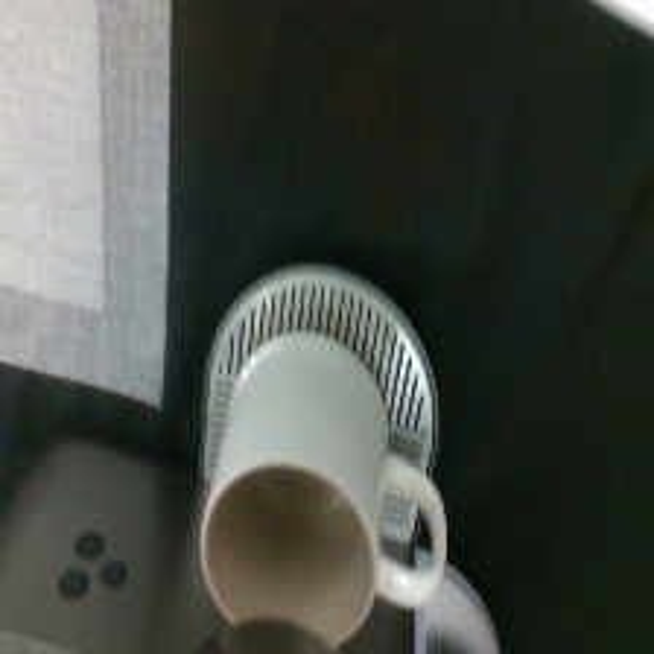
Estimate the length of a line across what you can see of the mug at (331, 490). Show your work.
Actual size: about 13.5 cm
Endpoints: (216, 467), (442, 513)
Apparent size = sqrt((442 - 216)^2 + (513 - 467)^2) = 231 px
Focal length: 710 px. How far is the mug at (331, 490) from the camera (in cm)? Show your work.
Depth = focal length * actual size / apparent size = 710 * 13.5 / 231 = 41.5 cm
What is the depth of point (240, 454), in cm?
37.1
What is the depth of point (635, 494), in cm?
47.3
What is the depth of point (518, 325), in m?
0.441
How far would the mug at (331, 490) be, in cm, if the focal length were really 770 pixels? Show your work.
Depth = focal length * actual size / apparent size = 770 * 13.5 / 231 = 45.0 cm
